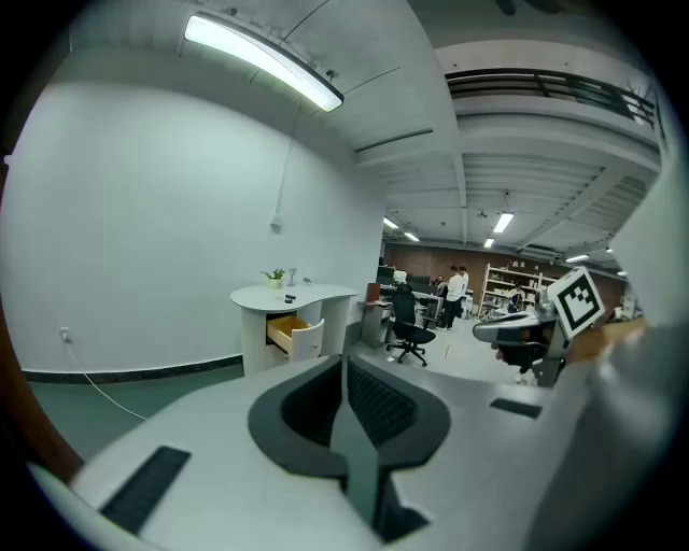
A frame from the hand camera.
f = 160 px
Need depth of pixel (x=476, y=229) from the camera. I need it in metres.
Looks like 3.97 m.
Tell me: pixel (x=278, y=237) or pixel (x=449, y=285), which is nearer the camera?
That would be pixel (x=278, y=237).
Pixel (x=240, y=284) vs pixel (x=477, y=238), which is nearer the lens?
Pixel (x=240, y=284), by the look of it.
